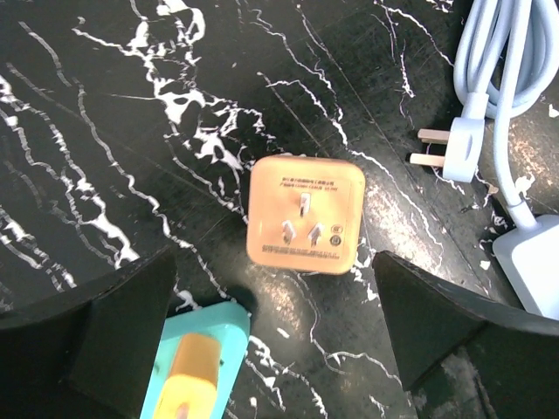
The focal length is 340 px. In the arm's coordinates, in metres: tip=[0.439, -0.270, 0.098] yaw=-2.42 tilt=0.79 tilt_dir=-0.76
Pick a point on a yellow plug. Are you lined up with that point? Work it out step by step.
Yellow plug: at (194, 367)
Going straight down, the gripper lands at: (280, 246)
Offset right in the image ≈ -0.044 m
Offset up in the image ≈ -0.064 m
Image right, in the arm's axes = (cos(yaw), sin(yaw)) = (cos(-2.42), sin(-2.42)) = (-0.751, -0.661)
Image up, in the arm's axes = (-sin(yaw), cos(yaw)) = (0.661, -0.751)
Move = offset right × image right + offset up × image up = -0.044 × (-0.751, -0.661) + (-0.064) × (0.661, -0.751) = (-0.009, 0.077) m
Goal = tip + move = (0.439, -0.270) + (-0.009, 0.077) = (0.430, -0.193) m
Length of the move = √((-0.009)² + 0.077²) = 0.078 m
Lined up (within 0.02 m)? 0.078 ≥ 0.02, so no
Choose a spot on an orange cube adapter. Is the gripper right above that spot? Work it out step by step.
Orange cube adapter: at (304, 216)
Going straight down, the gripper lands at: (280, 246)
Offset right in the image ≈ 0.011 m
Offset up in the image ≈ 0.016 m
Image right, in the arm's axes = (cos(yaw), sin(yaw)) = (cos(-2.42), sin(-2.42)) = (-0.751, -0.661)
Image up, in the arm's axes = (-sin(yaw), cos(yaw)) = (0.661, -0.751)
Move = offset right × image right + offset up × image up = 0.011 × (-0.751, -0.661) + 0.016 × (0.661, -0.751) = (0.002, -0.019) m
Goal = tip + move = (0.439, -0.270) + (0.002, -0.019) = (0.441, -0.289) m
Length of the move = √(0.002² + (-0.019)²) = 0.019 m
Lined up (within 0.02 m)? 0.019 < 0.02, so yes
